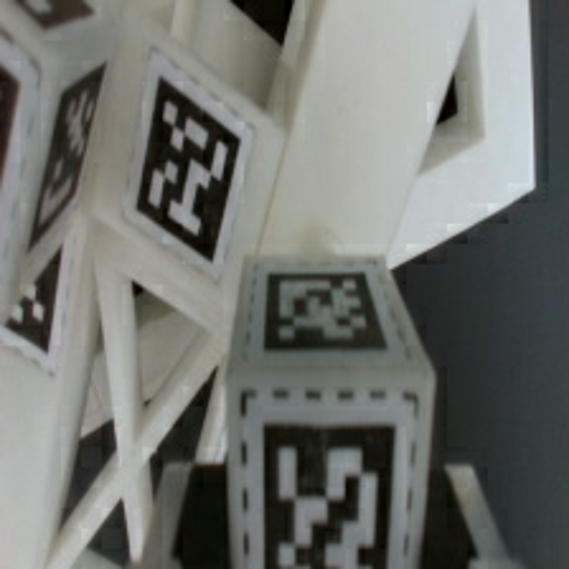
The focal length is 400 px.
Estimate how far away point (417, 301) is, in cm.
21.5
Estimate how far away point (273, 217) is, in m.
0.102
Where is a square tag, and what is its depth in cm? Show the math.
Location: (191, 151)
Edges: (136, 155), (241, 173)
Size in pixels = √((241 − 136)² + (173 − 155)²) = 107 px
Actual size ≈ 2.6 cm
Distance from the camera = focal length × actual size ÷ size in pixels = 400 × 2.6 ÷ 107 = 9.7 cm
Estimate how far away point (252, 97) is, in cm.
18.6
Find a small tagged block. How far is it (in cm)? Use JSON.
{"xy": [331, 382], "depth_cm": 5.8}
